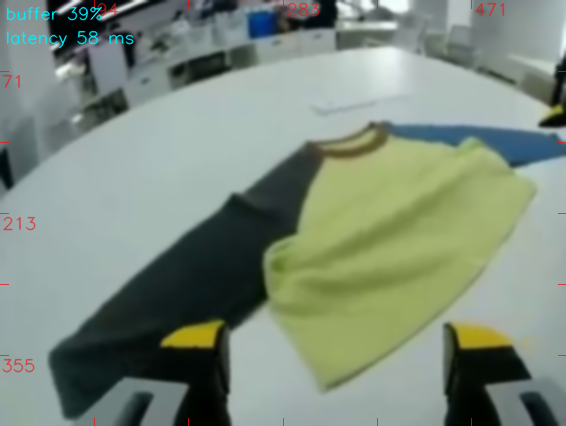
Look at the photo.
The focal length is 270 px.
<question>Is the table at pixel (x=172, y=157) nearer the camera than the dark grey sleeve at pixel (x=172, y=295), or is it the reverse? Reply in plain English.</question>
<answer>That would be the dark grey sleeve.</answer>
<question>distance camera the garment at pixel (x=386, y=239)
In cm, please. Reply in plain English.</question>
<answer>Estimated at 23.4 centimetres.</answer>
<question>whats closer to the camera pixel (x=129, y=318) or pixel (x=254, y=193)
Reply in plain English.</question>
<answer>Pixel (x=129, y=318) sits closer.</answer>
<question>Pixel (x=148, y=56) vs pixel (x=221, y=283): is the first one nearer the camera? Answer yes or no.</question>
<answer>no</answer>
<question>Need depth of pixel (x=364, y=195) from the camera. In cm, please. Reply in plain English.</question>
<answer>Roughly 28.9 centimetres from the viewpoint.</answer>
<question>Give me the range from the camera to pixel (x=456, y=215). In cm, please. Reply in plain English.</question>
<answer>Somewhere near 24.0 centimetres.</answer>
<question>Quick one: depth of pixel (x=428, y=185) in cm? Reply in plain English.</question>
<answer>Roughly 27.9 centimetres from the viewpoint.</answer>
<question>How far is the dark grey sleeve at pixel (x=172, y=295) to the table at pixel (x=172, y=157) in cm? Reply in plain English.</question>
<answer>It's about 28.9 centimetres.</answer>
